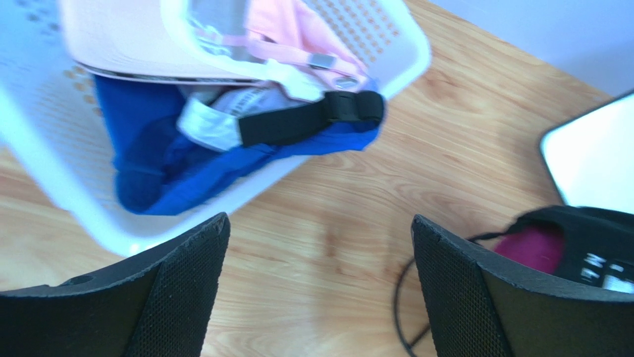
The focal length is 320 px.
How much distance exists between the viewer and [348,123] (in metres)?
0.235

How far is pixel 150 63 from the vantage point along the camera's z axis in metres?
0.251

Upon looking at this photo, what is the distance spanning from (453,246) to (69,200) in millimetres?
225

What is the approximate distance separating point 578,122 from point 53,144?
1.852 ft

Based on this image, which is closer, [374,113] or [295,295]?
[374,113]

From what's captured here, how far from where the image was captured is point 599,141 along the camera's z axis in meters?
0.420

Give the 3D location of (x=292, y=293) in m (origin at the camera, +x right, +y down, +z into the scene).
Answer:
(-0.030, 0.116, 0.333)

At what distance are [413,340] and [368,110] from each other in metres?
0.278

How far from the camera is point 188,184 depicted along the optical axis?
8.69 inches

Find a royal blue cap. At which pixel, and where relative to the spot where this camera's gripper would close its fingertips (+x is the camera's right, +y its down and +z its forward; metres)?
(171,167), offset (-0.118, -0.030, 0.104)

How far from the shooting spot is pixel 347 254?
36.4cm

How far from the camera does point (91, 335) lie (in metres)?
0.061

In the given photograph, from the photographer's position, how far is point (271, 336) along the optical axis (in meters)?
0.316

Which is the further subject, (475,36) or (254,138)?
(475,36)

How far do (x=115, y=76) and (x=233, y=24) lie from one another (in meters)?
0.162

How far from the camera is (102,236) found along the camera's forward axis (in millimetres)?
203

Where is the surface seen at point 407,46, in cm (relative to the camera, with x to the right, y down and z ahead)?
(9.3, -14.5, 34.4)

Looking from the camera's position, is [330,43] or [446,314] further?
[330,43]
